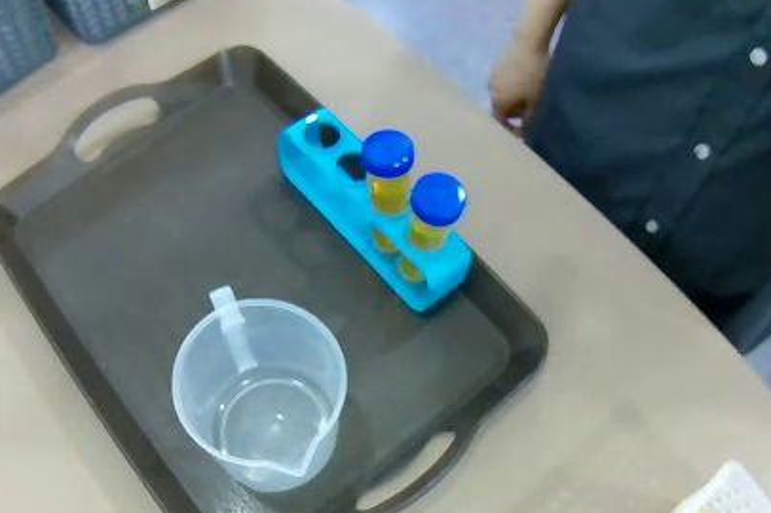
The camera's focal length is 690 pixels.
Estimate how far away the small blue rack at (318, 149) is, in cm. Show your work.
Real size ≈ 17.6 cm
Edge pixels: (289, 127), (453, 291)
Apparent size = √((453 − 289)² + (291 − 127)²) = 232 px
Distance = focal length × real size / apparent size = 690 × 17.6 / 232 = 52.3 cm
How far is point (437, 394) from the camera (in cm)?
48.7
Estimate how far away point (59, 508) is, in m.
0.460
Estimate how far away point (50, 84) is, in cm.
60.3
